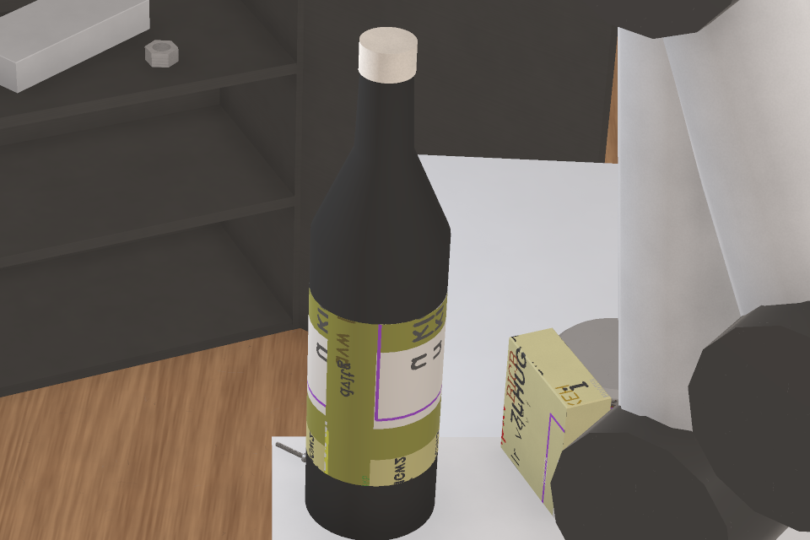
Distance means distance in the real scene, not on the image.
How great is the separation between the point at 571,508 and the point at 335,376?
8.21 inches

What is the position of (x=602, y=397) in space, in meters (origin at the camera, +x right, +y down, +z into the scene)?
(0.111, 0.072, 1.309)

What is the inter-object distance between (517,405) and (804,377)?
0.424m

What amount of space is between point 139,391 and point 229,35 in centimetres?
42.1

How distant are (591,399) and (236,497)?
1.253 m

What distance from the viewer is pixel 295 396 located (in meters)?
2.674

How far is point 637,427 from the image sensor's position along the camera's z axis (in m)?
1.065

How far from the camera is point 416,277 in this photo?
123.1cm

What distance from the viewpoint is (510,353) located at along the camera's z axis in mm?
1359

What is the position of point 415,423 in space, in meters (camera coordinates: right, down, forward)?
(0.006, 0.085, 1.287)

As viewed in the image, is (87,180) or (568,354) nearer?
(568,354)

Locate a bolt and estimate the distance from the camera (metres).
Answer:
[291, 450], 1.385 metres

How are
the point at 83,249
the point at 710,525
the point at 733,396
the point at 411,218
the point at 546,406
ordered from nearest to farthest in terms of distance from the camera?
the point at 733,396 → the point at 710,525 → the point at 411,218 → the point at 546,406 → the point at 83,249

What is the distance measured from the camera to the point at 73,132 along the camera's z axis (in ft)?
9.146

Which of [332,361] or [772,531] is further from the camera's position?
[332,361]

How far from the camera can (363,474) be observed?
4.256ft

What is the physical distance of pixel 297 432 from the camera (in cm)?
261.7

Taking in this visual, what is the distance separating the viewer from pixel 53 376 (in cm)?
266.7
